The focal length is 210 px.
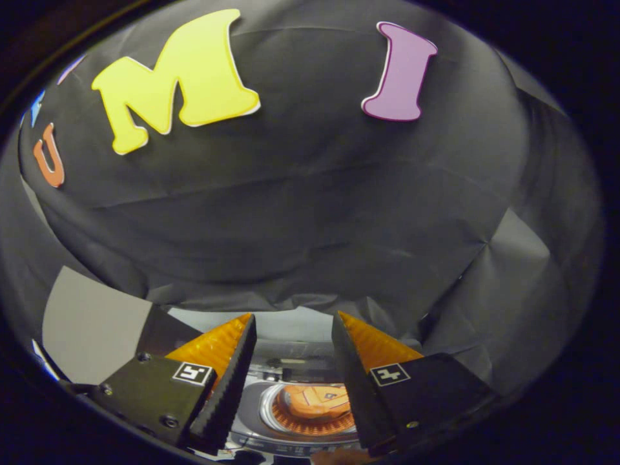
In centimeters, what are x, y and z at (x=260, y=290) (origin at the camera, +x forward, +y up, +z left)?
(92.2, -31.0, 22.9)

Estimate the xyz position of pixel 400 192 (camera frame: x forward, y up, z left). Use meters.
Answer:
(0.505, 0.121, -0.241)

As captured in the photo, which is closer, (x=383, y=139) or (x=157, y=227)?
(x=383, y=139)

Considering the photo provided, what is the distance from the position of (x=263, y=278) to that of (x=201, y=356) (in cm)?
78.6

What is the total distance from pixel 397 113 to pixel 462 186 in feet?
0.872

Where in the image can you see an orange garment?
[319,400]

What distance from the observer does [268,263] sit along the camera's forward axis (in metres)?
0.748

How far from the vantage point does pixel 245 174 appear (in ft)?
1.408

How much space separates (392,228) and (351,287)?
1.334 ft

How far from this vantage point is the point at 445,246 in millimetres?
541

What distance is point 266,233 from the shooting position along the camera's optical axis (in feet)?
1.998

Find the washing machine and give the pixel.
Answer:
(293, 423)

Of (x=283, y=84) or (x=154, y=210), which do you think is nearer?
(x=283, y=84)

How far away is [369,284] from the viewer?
0.837 meters

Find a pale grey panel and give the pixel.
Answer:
(90, 326)

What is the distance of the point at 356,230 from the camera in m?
0.639

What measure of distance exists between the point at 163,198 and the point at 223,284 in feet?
1.782

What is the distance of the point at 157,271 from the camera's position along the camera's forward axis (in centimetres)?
73.4

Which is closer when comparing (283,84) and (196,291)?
(283,84)

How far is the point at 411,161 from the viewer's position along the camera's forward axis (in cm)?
42.7
